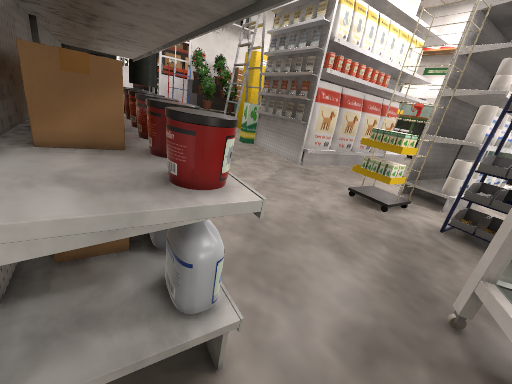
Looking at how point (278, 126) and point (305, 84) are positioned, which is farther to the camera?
point (278, 126)

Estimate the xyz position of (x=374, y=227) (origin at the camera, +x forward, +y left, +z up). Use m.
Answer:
(1.503, -0.758, -0.227)

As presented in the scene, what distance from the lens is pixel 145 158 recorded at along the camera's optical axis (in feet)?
1.81

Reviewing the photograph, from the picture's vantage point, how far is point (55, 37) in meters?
1.35

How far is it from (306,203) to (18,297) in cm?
149.2

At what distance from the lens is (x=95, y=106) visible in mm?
522

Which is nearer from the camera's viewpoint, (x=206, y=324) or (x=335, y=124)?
(x=206, y=324)

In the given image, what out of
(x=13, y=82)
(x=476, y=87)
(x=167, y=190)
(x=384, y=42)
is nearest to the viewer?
(x=167, y=190)

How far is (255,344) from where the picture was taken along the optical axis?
0.64 meters

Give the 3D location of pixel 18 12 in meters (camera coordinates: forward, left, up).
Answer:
(0.727, 0.736, 0.556)

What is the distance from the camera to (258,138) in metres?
3.60

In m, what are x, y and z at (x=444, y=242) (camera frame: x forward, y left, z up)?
(1.463, -1.175, -0.315)

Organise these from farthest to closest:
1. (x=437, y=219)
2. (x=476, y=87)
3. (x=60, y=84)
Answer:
(x=476, y=87)
(x=437, y=219)
(x=60, y=84)

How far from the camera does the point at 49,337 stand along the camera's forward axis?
0.43 meters

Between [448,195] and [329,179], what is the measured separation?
39.26 inches

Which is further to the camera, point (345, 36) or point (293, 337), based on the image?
point (345, 36)

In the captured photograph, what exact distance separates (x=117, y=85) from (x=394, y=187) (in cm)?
277.4

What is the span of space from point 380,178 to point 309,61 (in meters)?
1.66

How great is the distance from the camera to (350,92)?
2.97 meters

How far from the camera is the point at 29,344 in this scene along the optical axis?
41.8 cm

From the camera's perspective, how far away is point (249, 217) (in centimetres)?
134.8

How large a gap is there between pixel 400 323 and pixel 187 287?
0.75 metres

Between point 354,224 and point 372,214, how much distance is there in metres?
0.31
